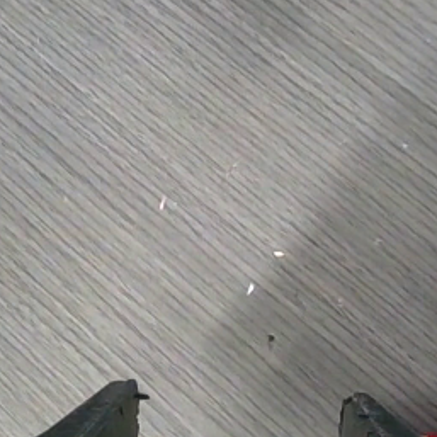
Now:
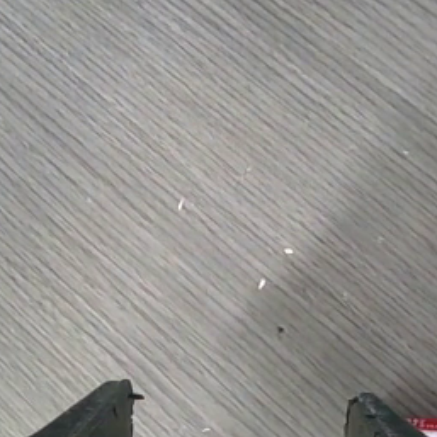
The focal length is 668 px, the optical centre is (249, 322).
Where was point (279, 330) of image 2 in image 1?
[270, 339]
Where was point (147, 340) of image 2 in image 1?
[130, 349]
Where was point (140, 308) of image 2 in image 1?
[122, 315]
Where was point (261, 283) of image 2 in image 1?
[249, 288]
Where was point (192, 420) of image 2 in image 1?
[180, 433]
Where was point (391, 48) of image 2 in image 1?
[388, 30]
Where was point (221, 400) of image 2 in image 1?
[210, 412]
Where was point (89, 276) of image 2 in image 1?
[67, 280]
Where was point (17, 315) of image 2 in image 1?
out of view
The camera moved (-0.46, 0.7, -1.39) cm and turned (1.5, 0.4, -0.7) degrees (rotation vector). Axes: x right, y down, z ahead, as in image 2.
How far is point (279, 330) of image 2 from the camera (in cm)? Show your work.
Same point in image 1: (270, 339)
Lens distortion: small
With the camera's turn undone = (270, 339) rotated by (-1.5, -0.4, 0.7) degrees = (265, 357)
Disparity in y = 357 - 330 = 27 px
Pixels from centre = 357 - 322 = 35 px
Depth = (focal length * move down - pixels from centre * move ahead) / disparity = (668 * 0.7 - 35 * (-1.39)) / 27 = (467.6 - (-48.65)) / 27 = 516.25 / 27 = 19.1 cm
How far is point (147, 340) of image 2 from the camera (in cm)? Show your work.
Same point in image 1: (130, 349)
Lens distortion: small
With the camera's turn undone = (130, 349) rotated by (-1.5, -0.4, 0.7) degrees = (125, 365)
Disparity in y = 365 - 340 = 25 px
Pixels from centre = 365 - 322 = 43 px
Depth = (focal length * move down - pixels from centre * move ahead) / disparity = (668 * 0.7 - 43 * (-1.39)) / 25 = (467.6 - (-59.77)) / 25 = 527.37 / 25 = 21.1 cm
